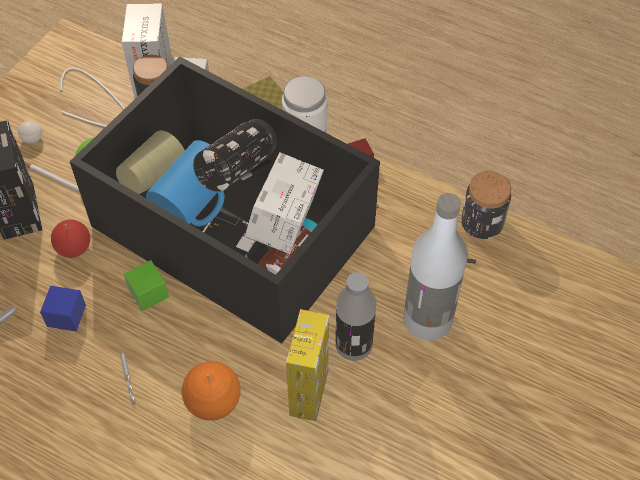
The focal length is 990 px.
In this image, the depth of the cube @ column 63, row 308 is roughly 1.47 metres.
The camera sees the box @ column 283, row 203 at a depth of 1.44 metres.
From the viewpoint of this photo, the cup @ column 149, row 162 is 1.53 metres away.
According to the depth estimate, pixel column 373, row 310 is 1.37 metres from the camera.
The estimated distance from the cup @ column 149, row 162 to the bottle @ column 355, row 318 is 0.42 metres.
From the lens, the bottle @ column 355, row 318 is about 1.37 metres away.
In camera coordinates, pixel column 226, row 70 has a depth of 2.71 metres.
